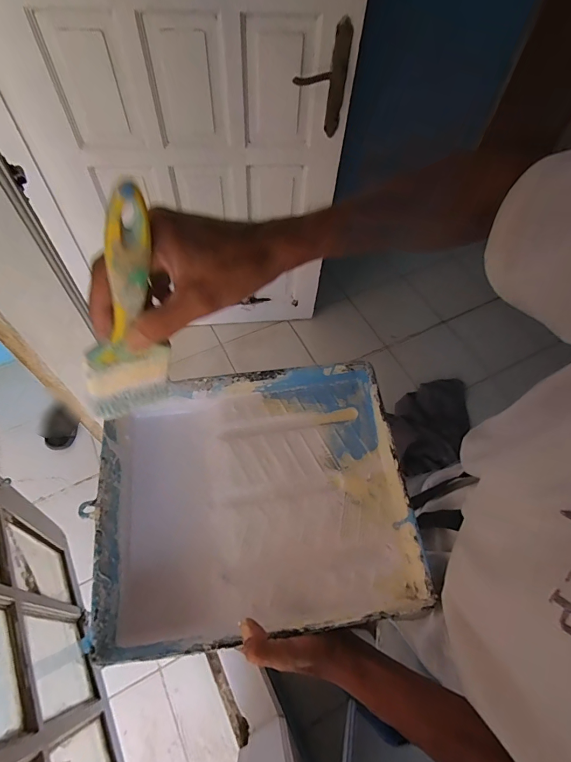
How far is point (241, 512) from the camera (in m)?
0.445
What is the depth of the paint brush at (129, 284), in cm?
27.0
